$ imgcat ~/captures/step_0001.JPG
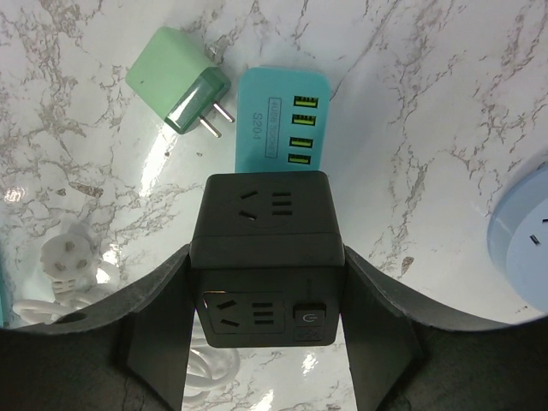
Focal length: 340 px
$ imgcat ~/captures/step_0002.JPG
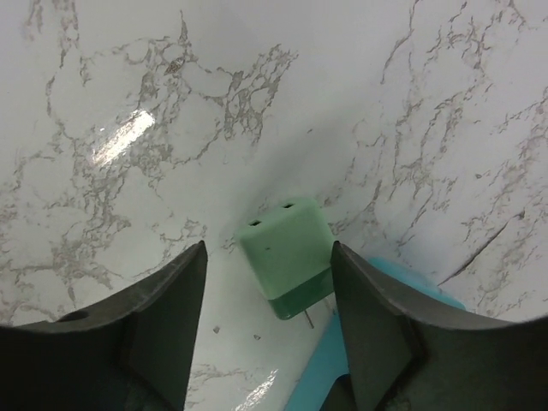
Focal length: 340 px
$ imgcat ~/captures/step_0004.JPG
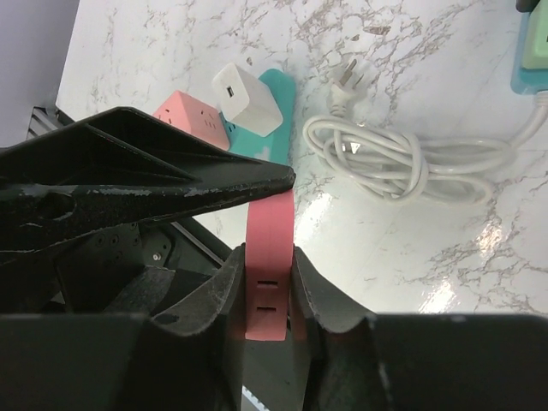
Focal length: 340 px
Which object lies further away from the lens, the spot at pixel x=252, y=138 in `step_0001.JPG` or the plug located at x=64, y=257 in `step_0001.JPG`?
the plug located at x=64, y=257 in `step_0001.JPG`
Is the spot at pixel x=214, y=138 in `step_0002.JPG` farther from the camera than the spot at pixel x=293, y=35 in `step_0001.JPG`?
no
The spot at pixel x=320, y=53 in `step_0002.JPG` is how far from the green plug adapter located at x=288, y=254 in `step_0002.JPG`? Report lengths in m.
0.098 m
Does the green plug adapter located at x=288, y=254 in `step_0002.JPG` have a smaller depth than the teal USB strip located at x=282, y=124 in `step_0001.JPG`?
yes
